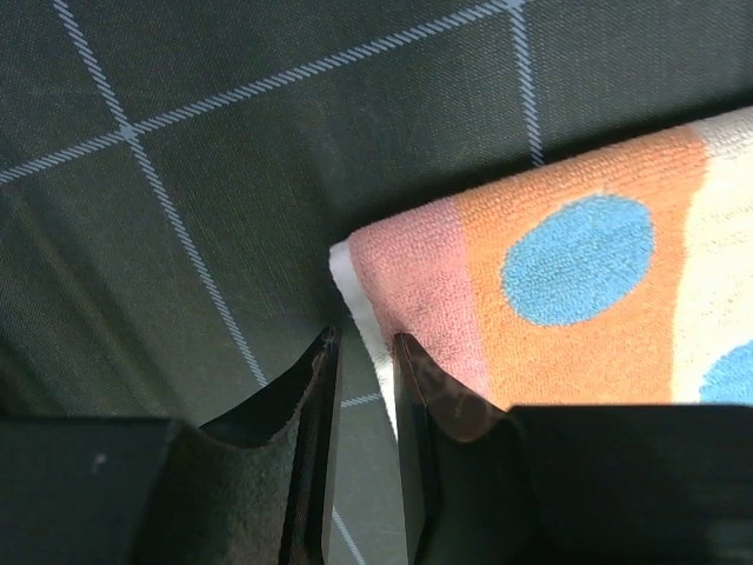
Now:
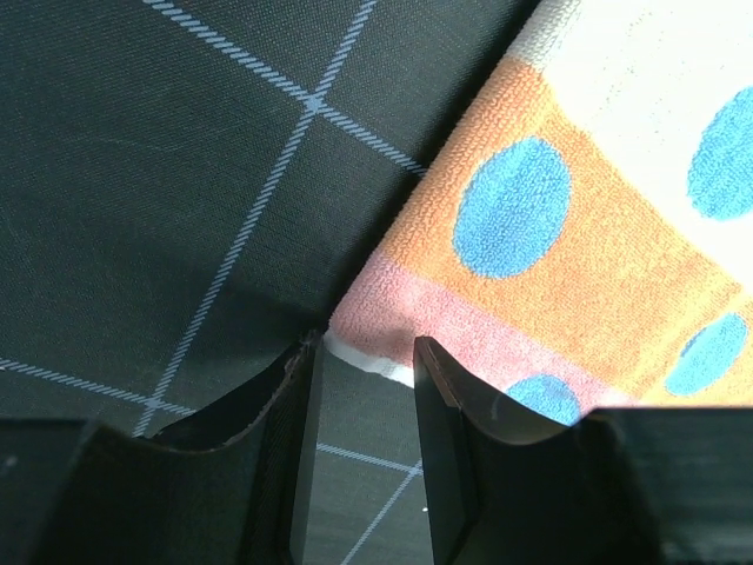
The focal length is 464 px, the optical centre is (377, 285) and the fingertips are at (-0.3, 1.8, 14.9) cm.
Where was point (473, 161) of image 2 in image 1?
[595, 184]
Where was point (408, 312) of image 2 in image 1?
[424, 277]
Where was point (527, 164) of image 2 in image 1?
[624, 234]
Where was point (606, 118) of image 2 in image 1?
[710, 254]
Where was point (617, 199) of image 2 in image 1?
[655, 332]
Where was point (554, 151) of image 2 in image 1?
[652, 244]
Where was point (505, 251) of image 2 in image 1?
[542, 292]
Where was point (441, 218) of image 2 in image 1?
[529, 211]
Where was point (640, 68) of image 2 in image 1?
out of view
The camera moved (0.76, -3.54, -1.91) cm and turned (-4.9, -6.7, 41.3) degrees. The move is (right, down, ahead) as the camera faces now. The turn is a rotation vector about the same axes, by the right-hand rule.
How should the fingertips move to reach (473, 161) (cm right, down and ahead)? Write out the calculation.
Same point in image 1: (595, 184)
Lens distortion: small
Without the rotation = (595, 184) rotated by (4.9, 6.7, -41.3) degrees = (520, -12)
Shift in y = -12 - 161 = -173 px
Pixels from centre = -12 - 285 = -297 px
Depth = (focal length * move down - pixels from centre * move ahead) / shift = (464 * (-3.54) - (-297) * (-1.91)) / (-173) = (-1642.56 - 567.27) / (-173) = -2209.83 / (-173) = 12.8 cm
Right of the camera = (x - centre x) * depth / focal length = (473 - 377) * 12.8 / 464 = 2.6 cm
Down from the camera = (y - centre y) * depth / focal length = (161 - 285) * 12.8 / 464 = -3.4 cm
Offset = (right, down, depth) - fingertips = (2.6, -3.4, 12.8) - (-0.3, 1.8, 14.9) = (2.9, -5.2, -2.1) cm
Is that point where the fingertips would close? no
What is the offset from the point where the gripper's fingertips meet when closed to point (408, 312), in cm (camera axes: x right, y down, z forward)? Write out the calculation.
Same point in image 1: (424, 277)
Lens distortion: small
Without the rotation = (424, 277) rotated by (4.9, 6.7, -41.3) degrees = (444, 191)
Shift in y = 191 - 312 = -121 px
Pixels from centre = 191 - 285 = -94 px
Depth = (focal length * move down - pixels from centre * move ahead) / shift = (464 * (-3.54) - (-94) * (-1.91)) / (-121) = (-1642.56 - 179.54) / (-121) = -1822.1 / (-121) = 15.1 cm
Right of the camera = (x - centre x) * depth / focal length = (408 - 377) * 15.1 / 464 = 1.0 cm
Down from the camera = (y - centre y) * depth / focal length = (312 - 285) * 15.1 / 464 = 0.9 cm
Offset = (right, down, depth) - fingertips = (1.0, 0.9, 15.1) - (-0.3, 1.8, 14.9) = (1.3, -0.9, 0.2) cm
Is that point where the fingertips would close? maybe
